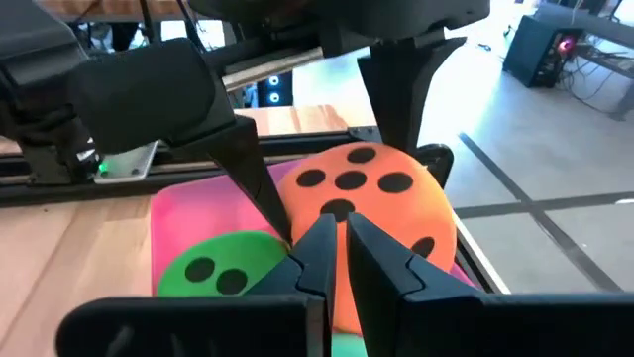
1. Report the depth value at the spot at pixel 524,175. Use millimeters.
1768 millimeters.
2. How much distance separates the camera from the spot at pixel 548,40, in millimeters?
2473 millimeters.
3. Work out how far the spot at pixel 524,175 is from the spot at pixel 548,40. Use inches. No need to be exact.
56 inches.
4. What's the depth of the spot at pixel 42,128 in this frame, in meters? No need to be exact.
0.29 meters.
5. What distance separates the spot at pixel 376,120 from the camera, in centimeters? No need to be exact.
20 centimeters.
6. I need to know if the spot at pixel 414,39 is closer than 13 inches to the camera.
Yes.
